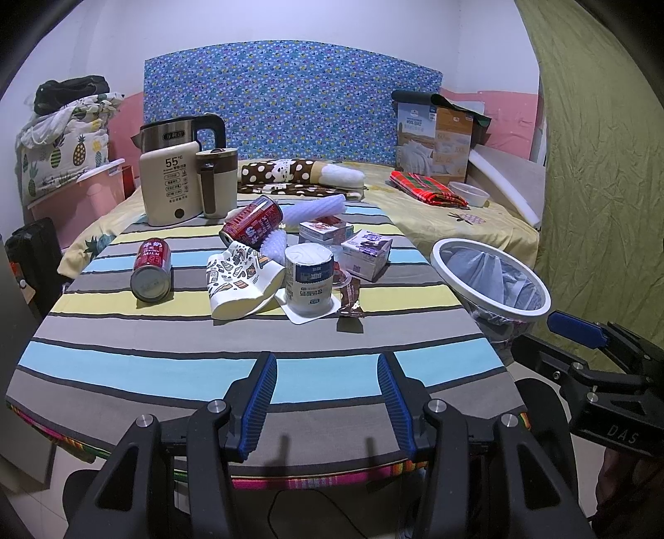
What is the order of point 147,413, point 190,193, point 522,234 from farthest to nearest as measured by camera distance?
point 522,234, point 190,193, point 147,413

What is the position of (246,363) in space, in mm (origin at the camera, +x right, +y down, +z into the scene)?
(-70, 63, 205)

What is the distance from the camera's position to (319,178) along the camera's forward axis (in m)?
0.85

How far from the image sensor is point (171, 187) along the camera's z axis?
0.40 m

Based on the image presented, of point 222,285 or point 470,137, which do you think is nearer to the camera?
point 222,285

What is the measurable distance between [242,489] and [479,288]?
0.55m

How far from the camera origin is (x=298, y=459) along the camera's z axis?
143mm

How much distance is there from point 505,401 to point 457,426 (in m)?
0.18

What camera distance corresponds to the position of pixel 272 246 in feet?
0.99

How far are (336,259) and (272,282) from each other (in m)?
0.11

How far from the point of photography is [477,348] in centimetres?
23.9

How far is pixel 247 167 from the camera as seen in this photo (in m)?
0.82

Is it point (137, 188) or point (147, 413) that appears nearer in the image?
point (147, 413)

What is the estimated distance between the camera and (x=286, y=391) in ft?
0.61

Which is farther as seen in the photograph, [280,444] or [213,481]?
[280,444]

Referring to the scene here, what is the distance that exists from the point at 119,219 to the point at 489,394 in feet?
3.22

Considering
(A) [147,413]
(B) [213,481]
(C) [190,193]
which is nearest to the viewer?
(B) [213,481]

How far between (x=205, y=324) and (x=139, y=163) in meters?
0.40

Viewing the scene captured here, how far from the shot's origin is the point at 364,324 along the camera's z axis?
259mm

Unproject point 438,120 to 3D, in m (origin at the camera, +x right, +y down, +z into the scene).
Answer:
(0.568, -0.889, 1.027)

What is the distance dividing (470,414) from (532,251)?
41.16 inches

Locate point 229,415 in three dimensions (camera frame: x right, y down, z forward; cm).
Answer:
(-3.3, 4.1, 7.3)

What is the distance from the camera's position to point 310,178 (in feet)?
2.80
